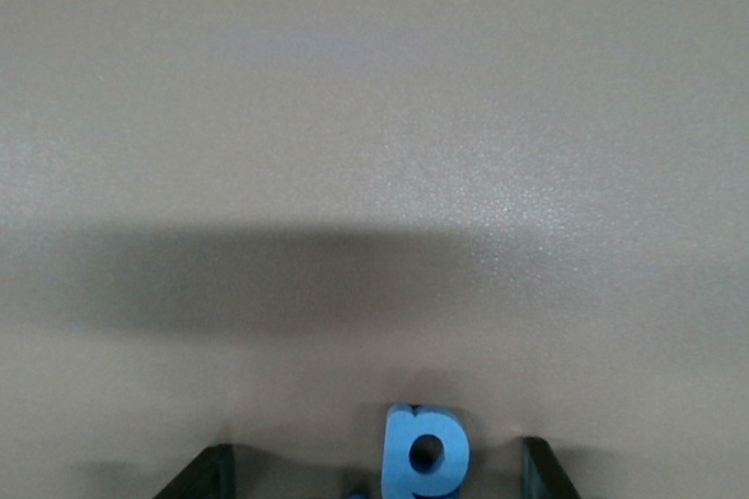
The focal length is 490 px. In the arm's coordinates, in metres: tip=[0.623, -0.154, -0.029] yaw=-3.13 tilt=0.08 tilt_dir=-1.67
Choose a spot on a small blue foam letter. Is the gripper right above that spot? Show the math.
Small blue foam letter: pixel (421, 495)
Spot straight below the gripper: (376, 447)
Offset right in the picture ≈ 0.014 m
Offset up in the picture ≈ -0.003 m
Picture right, in the arm's axes = (cos(yaw), sin(yaw)) = (cos(-3.13), sin(-3.13)) = (-1.000, -0.012)
Picture up, in the arm's axes = (-sin(yaw), cos(yaw)) = (0.012, -1.000)
Move = offset right × picture right + offset up × picture up = 0.014 × (-1.000, -0.012) + (-0.003) × (0.012, -1.000) = (-0.014, 0.003) m
Goal = tip + move = (0.623, -0.154) + (-0.014, 0.003) = (0.609, -0.151) m
Distance to move = √((-0.014)² + 0.003²) = 0.014 m
Lined up (within 0.02 m)? 0.014 < 0.02, so yes
